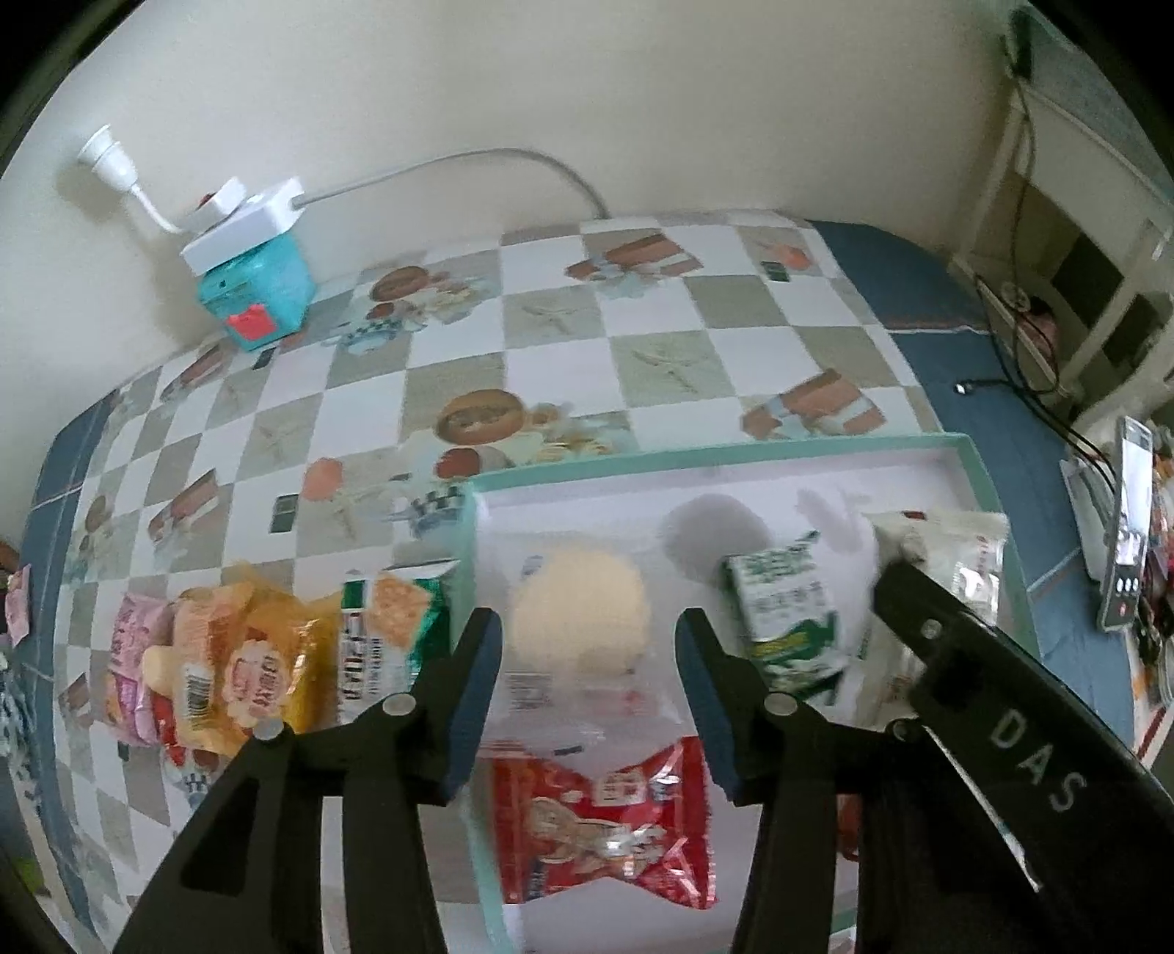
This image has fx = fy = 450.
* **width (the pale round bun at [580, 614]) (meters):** 0.05
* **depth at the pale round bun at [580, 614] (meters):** 0.16
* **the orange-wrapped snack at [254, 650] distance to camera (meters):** 0.15
